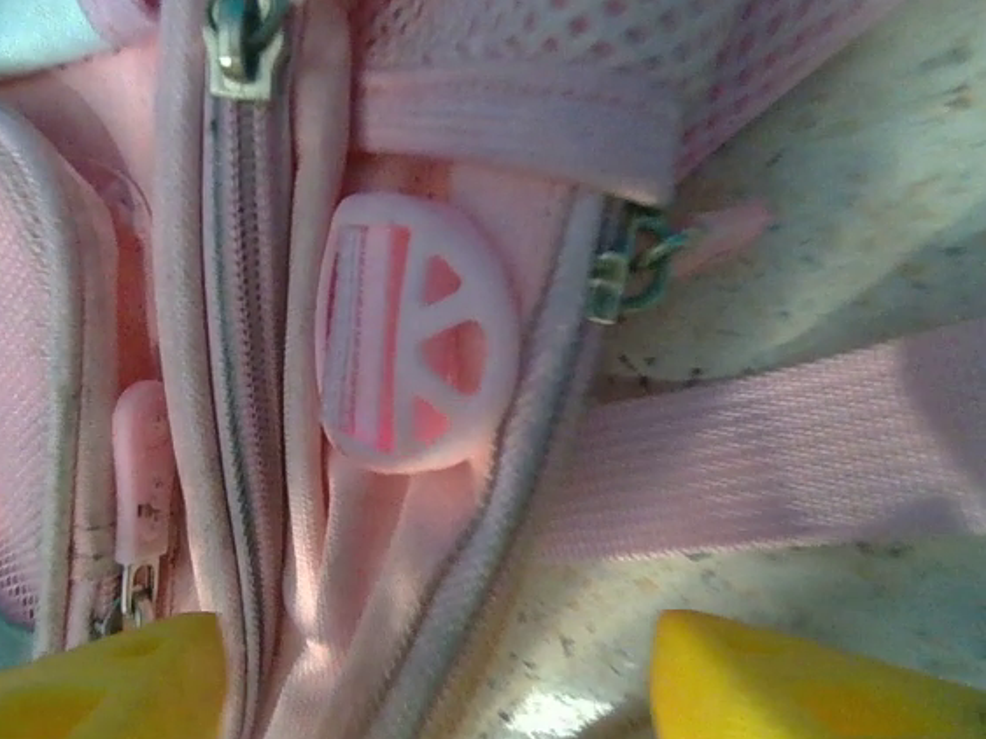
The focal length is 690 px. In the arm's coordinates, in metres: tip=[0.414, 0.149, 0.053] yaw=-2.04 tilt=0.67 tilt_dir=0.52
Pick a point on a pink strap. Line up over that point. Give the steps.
Pink strap: pixel (859, 445)
Where the gripper would land: (438, 646)
Error right in the image: about 0.046 m
Error up in the image: about 0.026 m
Image right, in the arm's axes = (cos(yaw), sin(yaw)) = (cos(-2.04), sin(-2.04)) = (-0.452, -0.892)
Image up, in the arm's axes = (-sin(yaw), cos(yaw)) = (0.892, -0.452)
Move = error right * image right + error up * image up = 0.046 * (-0.452, -0.892) + 0.026 * (0.892, -0.452) = (0.002, -0.053) m
New position = tip + move = (0.414, 0.149) + (0.002, -0.053) = (0.416, 0.096) m
Length of the move = sqrt(0.002^2 + (-0.053)^2) = 0.053 m
Lined up to begin with (within 0.02 m)? 0.053 >= 0.02, so no
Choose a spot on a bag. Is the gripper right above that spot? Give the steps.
Bag: pixel (233, 345)
Where the gripper would land: (438, 646)
Error right in the image: about -0.028 m
Error up in the image: about 0.041 m
Image right, in the arm's axes = (cos(yaw), sin(yaw)) = (cos(-2.04), sin(-2.04)) = (-0.452, -0.892)
Image up, in the arm's axes = (-sin(yaw), cos(yaw)) = (0.892, -0.452)
Move = error right * image right + error up * image up = -0.028 * (-0.452, -0.892) + 0.041 * (0.892, -0.452) = (0.049, 0.006) m
New position = tip + move = (0.414, 0.149) + (0.049, 0.006) = (0.463, 0.155) m
Length of the move = sqrt(0.049^2 + 0.006^2) = 0.049 m
Lined up (within 0.02 m)? 0.049 >= 0.02, so no
